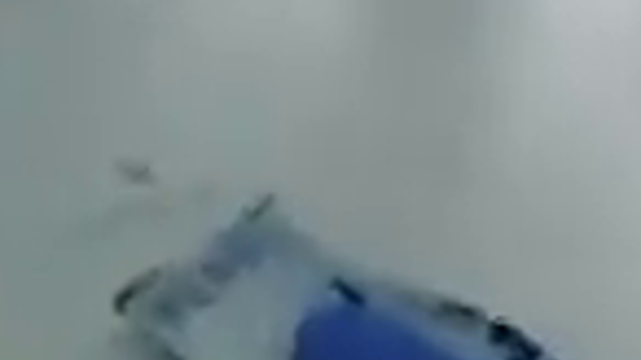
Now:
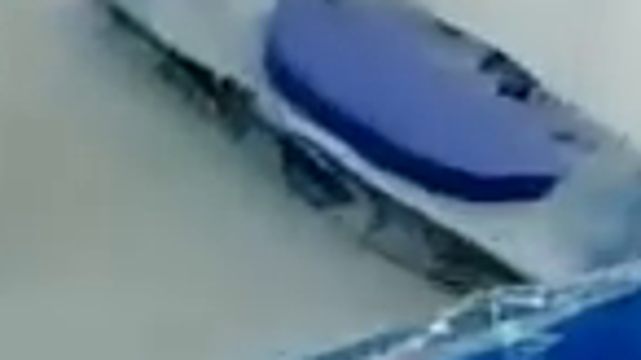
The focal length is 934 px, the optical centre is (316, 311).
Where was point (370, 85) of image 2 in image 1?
out of view
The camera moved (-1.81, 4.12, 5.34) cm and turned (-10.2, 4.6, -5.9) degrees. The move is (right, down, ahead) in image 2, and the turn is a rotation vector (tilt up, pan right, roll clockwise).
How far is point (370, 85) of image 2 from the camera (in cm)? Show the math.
Same point in image 1: out of view, so can't triangulate
Estimated depth ~ 28.9 cm
